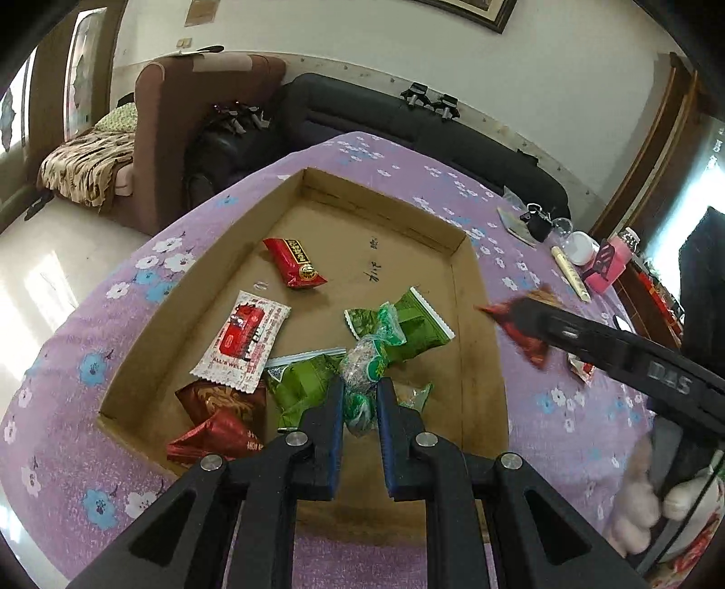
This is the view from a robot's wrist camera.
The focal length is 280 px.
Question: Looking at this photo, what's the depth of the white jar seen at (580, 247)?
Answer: 49.8 centimetres

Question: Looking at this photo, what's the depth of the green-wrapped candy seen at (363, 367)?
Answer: 12.0 centimetres

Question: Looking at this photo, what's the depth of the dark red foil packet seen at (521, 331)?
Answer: 13.1 centimetres

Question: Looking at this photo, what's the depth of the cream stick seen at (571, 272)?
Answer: 44.7 centimetres

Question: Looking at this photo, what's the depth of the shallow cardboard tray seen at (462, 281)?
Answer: 27.0 centimetres

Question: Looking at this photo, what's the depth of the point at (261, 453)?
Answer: 7.0 centimetres

